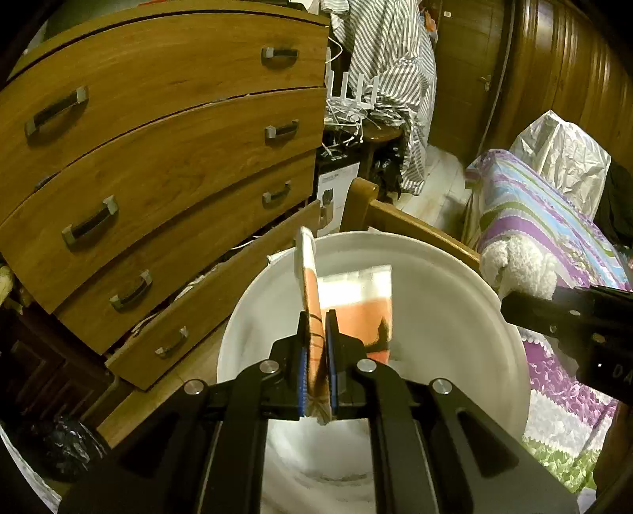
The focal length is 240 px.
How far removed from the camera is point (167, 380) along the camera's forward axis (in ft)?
1.760

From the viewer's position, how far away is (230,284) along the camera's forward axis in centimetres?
61.9

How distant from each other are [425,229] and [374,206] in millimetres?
68

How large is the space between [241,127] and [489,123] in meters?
2.340

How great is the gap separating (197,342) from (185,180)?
17.40 inches

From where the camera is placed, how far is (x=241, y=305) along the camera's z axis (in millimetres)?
152

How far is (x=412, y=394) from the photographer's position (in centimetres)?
6.5

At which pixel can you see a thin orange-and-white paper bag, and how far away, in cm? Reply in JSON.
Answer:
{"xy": [355, 308], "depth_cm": 11.8}

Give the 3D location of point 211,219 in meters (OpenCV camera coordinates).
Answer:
(-0.232, -0.093, 0.475)

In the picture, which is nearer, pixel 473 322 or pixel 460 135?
pixel 473 322

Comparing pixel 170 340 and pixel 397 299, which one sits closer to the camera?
pixel 397 299

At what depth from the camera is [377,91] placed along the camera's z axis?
865 mm

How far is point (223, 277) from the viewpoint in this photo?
1.894ft

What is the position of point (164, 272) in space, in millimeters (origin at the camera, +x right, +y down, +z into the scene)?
(-321, 20, 426)

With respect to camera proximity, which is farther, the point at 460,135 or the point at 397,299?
the point at 460,135

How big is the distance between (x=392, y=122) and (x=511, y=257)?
41.25 inches

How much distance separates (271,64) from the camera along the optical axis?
36.0 cm

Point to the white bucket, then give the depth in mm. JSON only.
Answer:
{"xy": [454, 285], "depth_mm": 210}

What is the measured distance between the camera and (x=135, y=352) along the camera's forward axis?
0.400 meters
